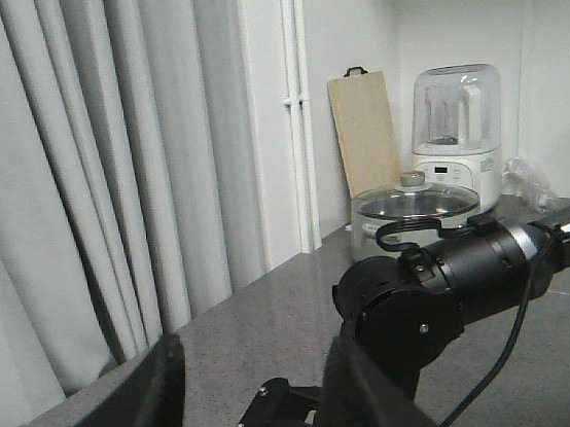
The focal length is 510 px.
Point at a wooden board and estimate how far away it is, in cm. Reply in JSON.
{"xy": [359, 97], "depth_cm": 126.7}
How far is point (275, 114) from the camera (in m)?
1.057
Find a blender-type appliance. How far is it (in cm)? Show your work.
Position in the image: (457, 151)
Endpoints: (413, 137), (499, 137)
Apparent span = 499 - 413 = 86 px
Actual span ≈ 21.1 cm
Distance = focal length * actual span / apparent span = 510 * 21.1 / 86 = 125.1 cm
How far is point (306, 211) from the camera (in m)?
1.172
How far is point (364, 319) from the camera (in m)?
0.312
